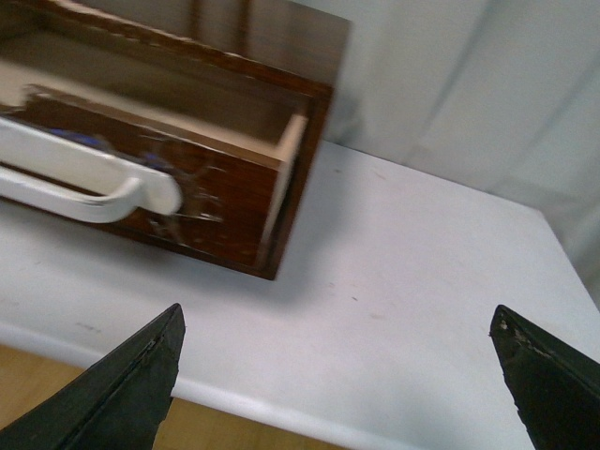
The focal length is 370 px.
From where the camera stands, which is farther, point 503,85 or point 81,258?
point 503,85

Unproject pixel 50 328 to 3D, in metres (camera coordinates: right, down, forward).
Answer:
(-0.200, 0.079, 0.295)

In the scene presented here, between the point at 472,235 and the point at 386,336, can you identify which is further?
the point at 472,235

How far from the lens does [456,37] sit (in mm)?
488

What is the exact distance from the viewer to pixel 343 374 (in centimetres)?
32.9

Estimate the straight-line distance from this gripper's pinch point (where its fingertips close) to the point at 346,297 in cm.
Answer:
30.4

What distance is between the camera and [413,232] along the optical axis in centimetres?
51.4

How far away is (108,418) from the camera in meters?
0.07

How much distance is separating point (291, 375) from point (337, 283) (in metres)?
0.12

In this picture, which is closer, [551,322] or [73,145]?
[73,145]

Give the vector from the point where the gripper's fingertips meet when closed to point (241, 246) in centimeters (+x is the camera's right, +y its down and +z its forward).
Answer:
(-4.4, -1.2, 12.9)

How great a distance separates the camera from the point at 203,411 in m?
0.29

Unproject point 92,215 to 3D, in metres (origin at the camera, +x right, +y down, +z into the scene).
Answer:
(-0.105, -0.007, 0.187)

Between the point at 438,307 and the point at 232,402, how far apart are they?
252mm

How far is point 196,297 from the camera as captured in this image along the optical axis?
13.75 inches

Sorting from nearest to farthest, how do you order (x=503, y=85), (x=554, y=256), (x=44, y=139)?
(x=44, y=139), (x=503, y=85), (x=554, y=256)

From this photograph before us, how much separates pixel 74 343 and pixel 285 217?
19.6cm

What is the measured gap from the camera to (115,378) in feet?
0.23

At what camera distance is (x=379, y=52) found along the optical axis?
51.8cm

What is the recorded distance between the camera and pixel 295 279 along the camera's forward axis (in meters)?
0.40

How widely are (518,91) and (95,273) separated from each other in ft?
1.88

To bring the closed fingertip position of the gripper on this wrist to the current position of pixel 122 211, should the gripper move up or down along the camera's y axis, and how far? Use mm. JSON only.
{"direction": "up", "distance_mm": 32}

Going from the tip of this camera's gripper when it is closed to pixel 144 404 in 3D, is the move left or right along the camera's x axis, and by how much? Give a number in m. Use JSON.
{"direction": "left", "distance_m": 0.041}

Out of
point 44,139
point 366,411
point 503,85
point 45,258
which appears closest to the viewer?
point 44,139

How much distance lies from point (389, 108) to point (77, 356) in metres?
0.51

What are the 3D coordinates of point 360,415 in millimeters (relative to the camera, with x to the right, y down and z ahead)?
(49, 153, 305)

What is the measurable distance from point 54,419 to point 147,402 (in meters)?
0.02
